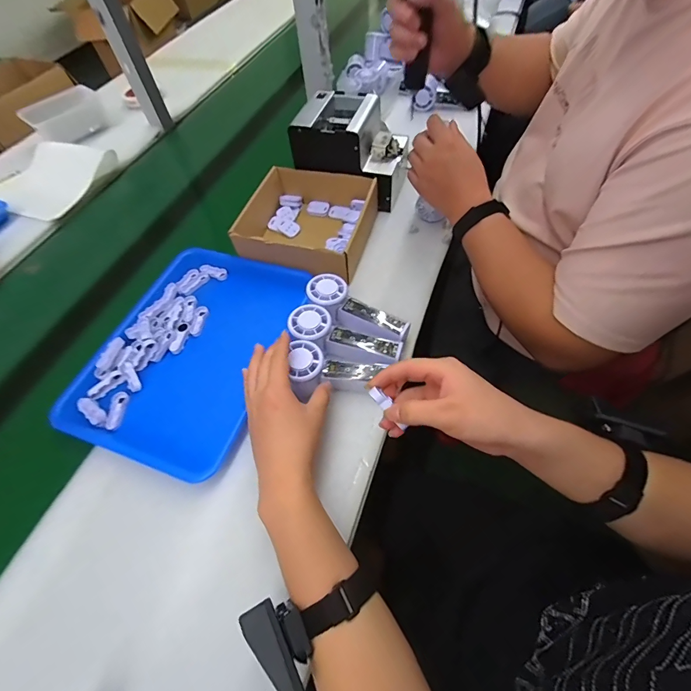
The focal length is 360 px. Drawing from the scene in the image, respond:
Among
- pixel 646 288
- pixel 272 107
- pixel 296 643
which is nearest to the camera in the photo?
pixel 296 643

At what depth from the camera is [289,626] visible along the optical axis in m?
0.288

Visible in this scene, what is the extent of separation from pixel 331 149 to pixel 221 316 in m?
0.336

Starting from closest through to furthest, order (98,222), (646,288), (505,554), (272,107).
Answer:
1. (646,288)
2. (505,554)
3. (98,222)
4. (272,107)

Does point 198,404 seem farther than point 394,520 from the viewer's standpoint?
No

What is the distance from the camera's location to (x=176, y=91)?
1.173 meters

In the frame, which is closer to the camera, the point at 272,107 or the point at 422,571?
the point at 422,571

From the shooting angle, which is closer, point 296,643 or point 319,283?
point 296,643

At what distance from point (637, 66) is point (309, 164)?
1.502ft

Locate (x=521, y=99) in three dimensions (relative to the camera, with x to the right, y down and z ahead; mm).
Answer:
(316, -442, 648)

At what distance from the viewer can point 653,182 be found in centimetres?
30.9

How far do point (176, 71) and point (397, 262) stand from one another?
108.7 cm

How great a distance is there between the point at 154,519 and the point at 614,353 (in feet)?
1.819

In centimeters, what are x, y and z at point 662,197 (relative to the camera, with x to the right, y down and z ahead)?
(27.1, -12.6, 30.8)

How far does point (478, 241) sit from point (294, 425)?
33.3cm

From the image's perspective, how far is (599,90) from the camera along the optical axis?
42.2 centimetres

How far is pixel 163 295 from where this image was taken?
0.578 m

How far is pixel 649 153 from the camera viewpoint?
12.13 inches

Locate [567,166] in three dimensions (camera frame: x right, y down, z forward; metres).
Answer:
(0.264, -0.212, 0.429)

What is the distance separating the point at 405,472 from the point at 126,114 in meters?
1.154

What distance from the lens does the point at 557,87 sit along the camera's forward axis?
0.500 meters

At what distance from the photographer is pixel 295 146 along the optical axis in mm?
626

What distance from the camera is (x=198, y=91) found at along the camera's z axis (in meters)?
1.177
